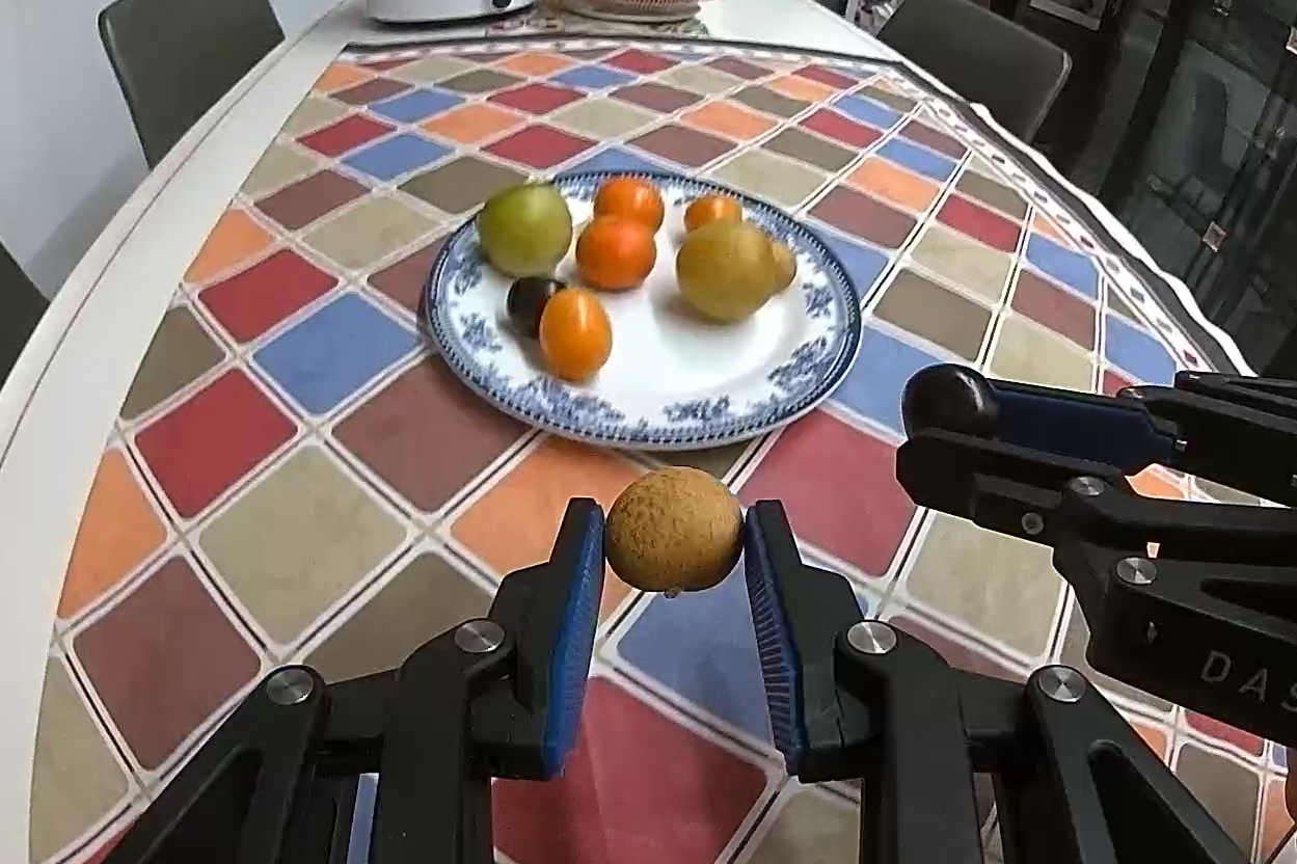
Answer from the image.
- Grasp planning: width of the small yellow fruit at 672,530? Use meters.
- around 0.025 metres
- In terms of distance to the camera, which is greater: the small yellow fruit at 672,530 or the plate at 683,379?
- the plate
